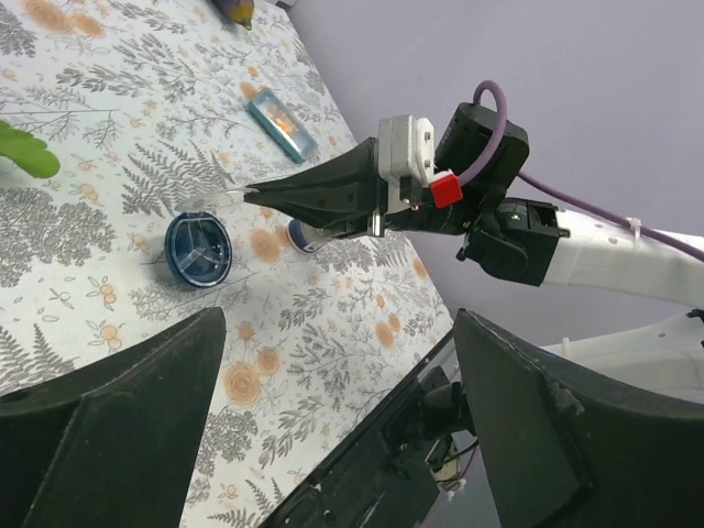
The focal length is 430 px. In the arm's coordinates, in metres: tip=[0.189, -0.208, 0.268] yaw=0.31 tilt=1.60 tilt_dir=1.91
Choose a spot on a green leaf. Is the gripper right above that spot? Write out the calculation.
Green leaf: pixel (20, 147)
Spot straight below the gripper: (62, 470)
Error right in the image ~ -0.126 m
Error up in the image ~ 0.180 m
Image right, in the arm's axes = (cos(yaw), sin(yaw)) = (cos(0.31), sin(0.31)) = (0.952, 0.305)
Image up, in the arm's axes = (-sin(yaw), cos(yaw)) = (-0.305, 0.952)
Move = error right * image right + error up * image up = -0.126 * (0.952, 0.305) + 0.180 * (-0.305, 0.952) = (-0.175, 0.133) m
Goal = tip + move = (0.189, -0.208) + (-0.175, 0.133) = (0.014, -0.075) m
Length of the move = sqrt((-0.175)**2 + 0.133**2) = 0.220 m
Lined up (within 0.02 m)? 0.220 >= 0.02, so no
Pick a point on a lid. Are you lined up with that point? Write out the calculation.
Lid: pixel (196, 244)
Spot straight below the gripper: (62, 470)
Error right in the image ~ 0.021 m
Error up in the image ~ 0.194 m
Image right, in the arm's axes = (cos(yaw), sin(yaw)) = (cos(0.31), sin(0.31)) = (0.952, 0.305)
Image up, in the arm's axes = (-sin(yaw), cos(yaw)) = (-0.305, 0.952)
Move = error right * image right + error up * image up = 0.021 * (0.952, 0.305) + 0.194 * (-0.305, 0.952) = (-0.039, 0.191) m
Goal = tip + move = (0.189, -0.208) + (-0.039, 0.191) = (0.150, -0.017) m
Length of the move = sqrt((-0.039)**2 + 0.191**2) = 0.195 m
Lined up (within 0.02 m)? 0.195 >= 0.02, so no
